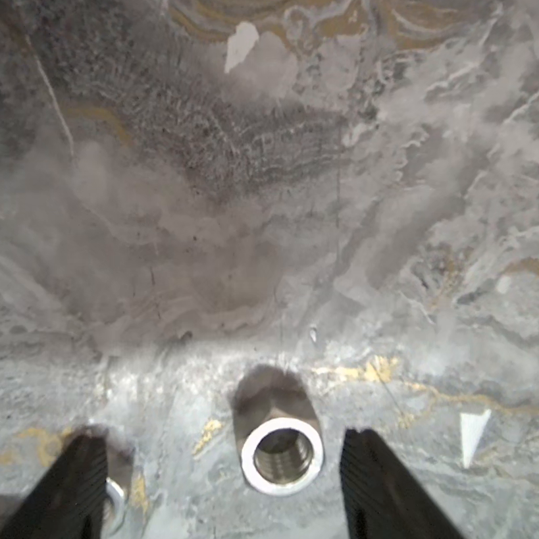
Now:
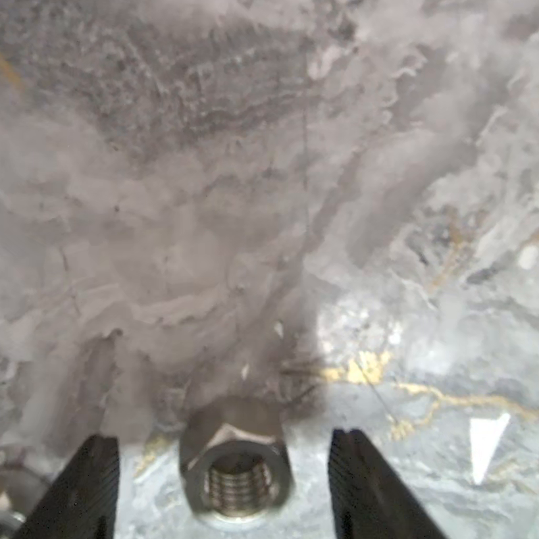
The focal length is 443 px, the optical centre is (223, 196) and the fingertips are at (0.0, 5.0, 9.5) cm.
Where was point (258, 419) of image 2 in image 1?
[296, 407]
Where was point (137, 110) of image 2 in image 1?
[215, 165]
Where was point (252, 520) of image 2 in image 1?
[286, 493]
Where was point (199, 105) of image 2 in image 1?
[261, 163]
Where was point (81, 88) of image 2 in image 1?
[176, 148]
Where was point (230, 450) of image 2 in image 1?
[274, 431]
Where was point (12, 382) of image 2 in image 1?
[103, 372]
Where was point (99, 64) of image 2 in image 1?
[189, 131]
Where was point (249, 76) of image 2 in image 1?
[299, 143]
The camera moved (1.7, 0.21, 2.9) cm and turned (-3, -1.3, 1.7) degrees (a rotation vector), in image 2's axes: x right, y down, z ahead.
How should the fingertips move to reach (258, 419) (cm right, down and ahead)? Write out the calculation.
Same point in image 1: (296, 407)
Lens distortion: small
Corrected for the turn = (296, 407) rotated by (3, 1.3, -1.7) degrees = (310, 378)
Parallax in x = 310 - 258 = 52 px
Pixels from centre = 310 - 223 = 87 px
Depth = (focal length · move right - pixels from centre · move ahead) / parallax = (443 · 1.7 - 87 · 2.9) / 52 = (753.1 - 252.3) / 52 = 500.8 / 52 = 9.6 cm
Right of the camera ≈ 0.8 cm
Down from the camera ≈ 4.5 cm
From the fingertips = (right, down, depth) - fingertips = (0.8, 4.5, 9.6) - (0.0, 5.0, 9.5) = (0.8, -0.5, 0.1) cm
Between the fingers? yes
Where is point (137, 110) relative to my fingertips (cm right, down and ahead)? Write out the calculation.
Same point in image 1: (215, 165)
Lens distortion: small
Corrected for the turn = (215, 165) rotated by (3, 1.3, -1.7) degrees = (224, 142)
Parallax in x = 224 - 137 = 87 px
Pixels from centre = 224 - 223 = 1 px
Depth = (focal length · move right - pixels from centre · move ahead) / parallax = (443 · 1.7 - 1 · 2.9) / 87 = (753.1 - 2.9) / 87 = 750.2 / 87 = 8.6 cm
Right of the camera = (x - centre x) · depth / focal length = (137 - 223) · 8.6 / 443 = -1.7 cm
Down from the camera = (y - centre y) · depth / focal length = (110 - 196) · 8.6 / 443 = -1.7 cm
From the fingertips = (right, down, depth) - fingertips = (-1.7, -1.7, 8.6) - (0.0, 5.0, 9.5) = (-1.7, -6.7, -0.9) cm
Between the fingers? no
